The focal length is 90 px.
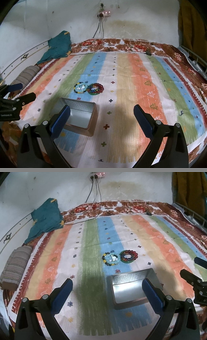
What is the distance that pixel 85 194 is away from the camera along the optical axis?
32.08 inches

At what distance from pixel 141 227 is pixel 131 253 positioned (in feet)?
0.99

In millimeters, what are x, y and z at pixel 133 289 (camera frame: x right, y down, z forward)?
(103, 117, 266)

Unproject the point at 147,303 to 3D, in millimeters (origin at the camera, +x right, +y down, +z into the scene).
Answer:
(140, 155, 218)

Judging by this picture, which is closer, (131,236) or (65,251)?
(65,251)

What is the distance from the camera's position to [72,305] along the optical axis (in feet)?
0.79

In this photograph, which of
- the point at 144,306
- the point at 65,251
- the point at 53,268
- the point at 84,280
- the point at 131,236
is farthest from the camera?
the point at 131,236

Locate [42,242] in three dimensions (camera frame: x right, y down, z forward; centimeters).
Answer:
(-50.8, -11.5, 57.0)

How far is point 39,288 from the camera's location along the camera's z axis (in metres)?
0.29

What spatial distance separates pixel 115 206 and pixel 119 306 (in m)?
0.96

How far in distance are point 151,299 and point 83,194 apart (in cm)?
112.4

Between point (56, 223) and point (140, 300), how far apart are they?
880 millimetres

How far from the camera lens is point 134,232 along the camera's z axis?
1.678 ft

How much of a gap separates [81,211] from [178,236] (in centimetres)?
99.2

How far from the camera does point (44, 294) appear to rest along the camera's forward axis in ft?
0.88

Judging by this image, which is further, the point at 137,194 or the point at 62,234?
the point at 137,194

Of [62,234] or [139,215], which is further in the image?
[139,215]

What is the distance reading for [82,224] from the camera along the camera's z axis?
0.66m

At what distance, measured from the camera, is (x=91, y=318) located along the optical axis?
0.681 ft

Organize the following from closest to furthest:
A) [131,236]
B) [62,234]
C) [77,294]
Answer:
[77,294] → [131,236] → [62,234]

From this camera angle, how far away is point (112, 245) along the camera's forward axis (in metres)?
0.44

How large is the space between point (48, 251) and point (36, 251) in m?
0.15

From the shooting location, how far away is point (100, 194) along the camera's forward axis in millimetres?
838
